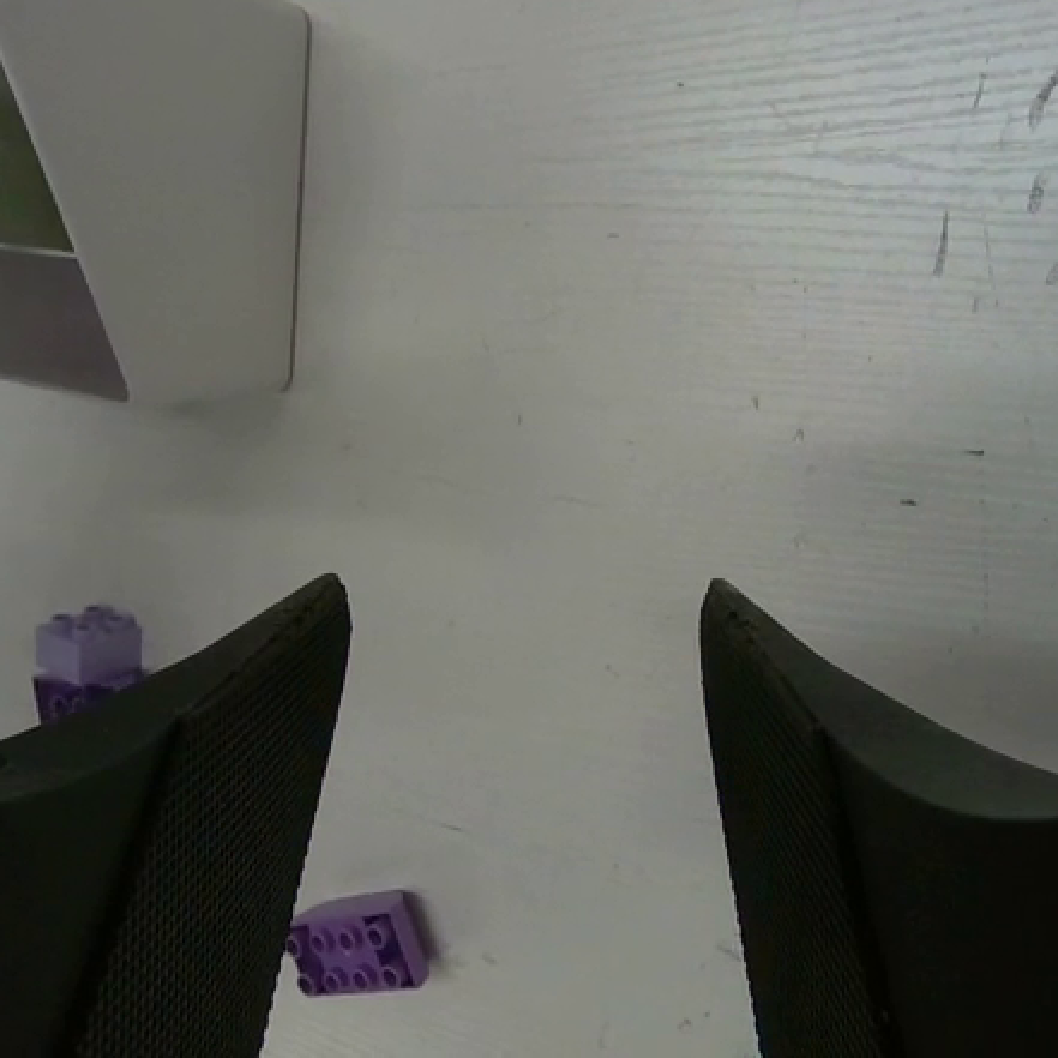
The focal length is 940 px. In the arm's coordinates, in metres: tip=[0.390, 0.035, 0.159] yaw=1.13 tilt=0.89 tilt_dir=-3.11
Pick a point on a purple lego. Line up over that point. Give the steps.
Purple lego: pixel (356, 944)
Spot straight below the gripper: (784, 500)
Error right in the picture ≈ -0.155 m
Error up in the picture ≈ -0.183 m
Picture right, in the arm's axes = (cos(yaw), sin(yaw)) = (cos(1.13), sin(1.13)) = (0.427, 0.904)
Picture up, in the arm's axes = (-sin(yaw), cos(yaw)) = (-0.904, 0.427)
Move = error right × picture right + error up × picture up = -0.155 × (0.427, 0.904) + (-0.183) × (-0.904, 0.427) = (0.099, -0.218) m
Target = tip + move = (0.390, 0.035) + (0.099, -0.218) = (0.489, -0.183) m
Distance to move = √(0.099² + (-0.218)²) = 0.239 m
Lined up before moving (within 0.02 m)? 0.239 ≥ 0.02, so no
